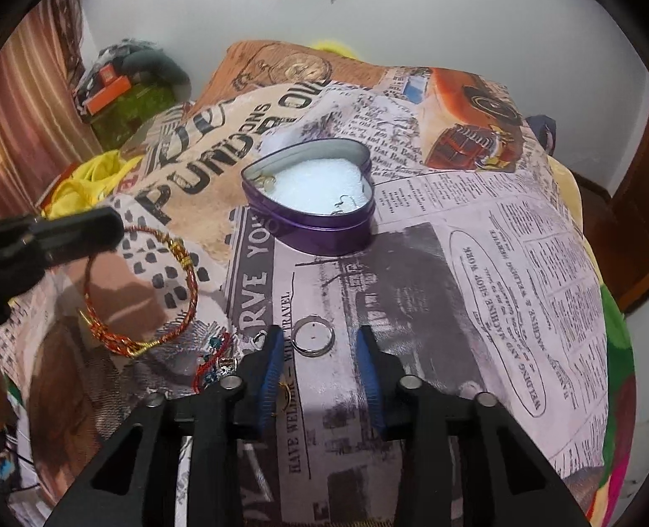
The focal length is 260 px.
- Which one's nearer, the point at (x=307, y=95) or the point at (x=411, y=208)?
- the point at (x=411, y=208)
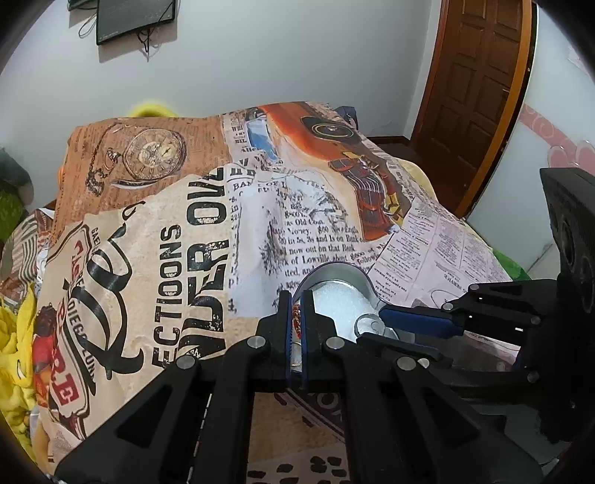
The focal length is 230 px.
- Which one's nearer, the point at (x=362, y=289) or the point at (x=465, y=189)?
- the point at (x=362, y=289)
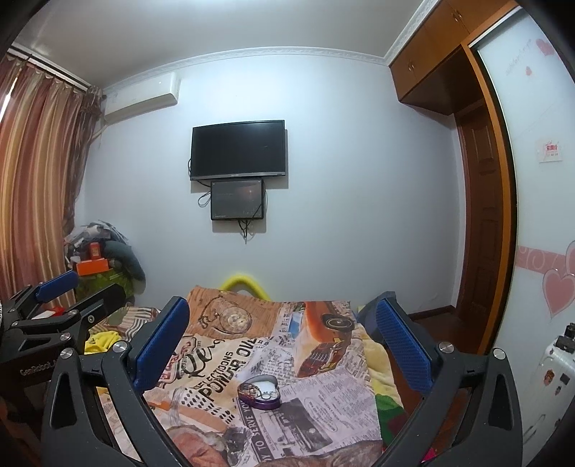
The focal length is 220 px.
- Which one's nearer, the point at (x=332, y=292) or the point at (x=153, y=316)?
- the point at (x=153, y=316)
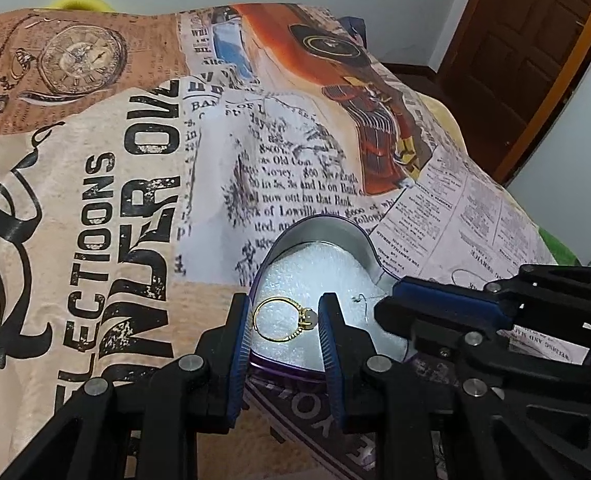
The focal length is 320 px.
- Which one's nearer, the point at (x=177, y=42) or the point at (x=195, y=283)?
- the point at (x=195, y=283)
